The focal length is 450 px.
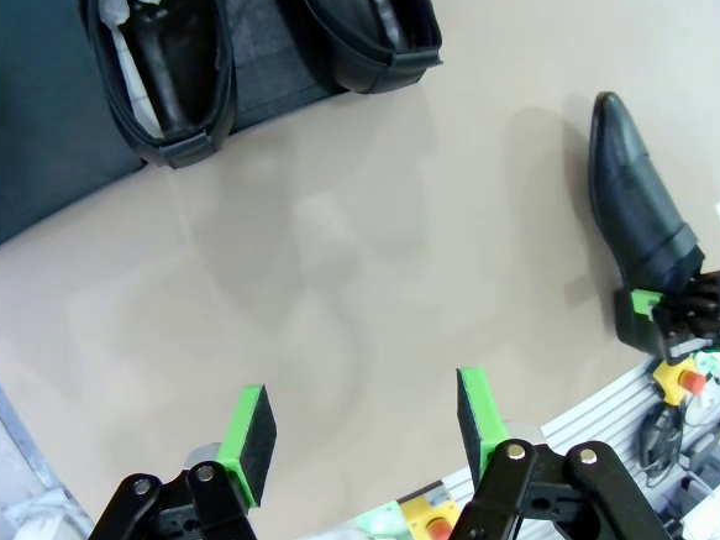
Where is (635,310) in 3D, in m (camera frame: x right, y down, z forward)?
(0.272, 0.040, 0.384)

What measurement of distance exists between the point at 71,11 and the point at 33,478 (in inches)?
67.07

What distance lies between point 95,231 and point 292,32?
0.733ft

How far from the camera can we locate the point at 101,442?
0.358 meters

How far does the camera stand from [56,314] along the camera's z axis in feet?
1.085

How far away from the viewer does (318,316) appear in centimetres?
38.1

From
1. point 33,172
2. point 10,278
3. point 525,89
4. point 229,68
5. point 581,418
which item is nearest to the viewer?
point 229,68

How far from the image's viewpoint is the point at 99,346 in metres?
0.344

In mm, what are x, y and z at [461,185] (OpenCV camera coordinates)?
(90, -75, 387)

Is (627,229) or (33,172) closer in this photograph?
(33,172)

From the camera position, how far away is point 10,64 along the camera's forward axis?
0.699 ft

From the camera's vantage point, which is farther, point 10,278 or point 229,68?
point 10,278

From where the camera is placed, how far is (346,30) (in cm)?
20.4

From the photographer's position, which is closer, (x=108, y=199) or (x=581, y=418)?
(x=108, y=199)

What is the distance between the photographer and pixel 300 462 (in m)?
0.404

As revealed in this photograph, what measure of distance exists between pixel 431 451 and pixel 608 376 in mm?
234

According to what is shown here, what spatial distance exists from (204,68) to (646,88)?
0.468 m

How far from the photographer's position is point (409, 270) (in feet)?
1.283

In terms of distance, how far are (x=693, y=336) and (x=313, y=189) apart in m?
0.353

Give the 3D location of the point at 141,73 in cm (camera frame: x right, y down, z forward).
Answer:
(-12.6, -11.4, 22.0)

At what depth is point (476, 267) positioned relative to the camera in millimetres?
404

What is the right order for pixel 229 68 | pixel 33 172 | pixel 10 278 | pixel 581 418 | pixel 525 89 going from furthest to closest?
1. pixel 581 418
2. pixel 525 89
3. pixel 10 278
4. pixel 33 172
5. pixel 229 68

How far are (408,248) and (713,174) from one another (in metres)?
0.452
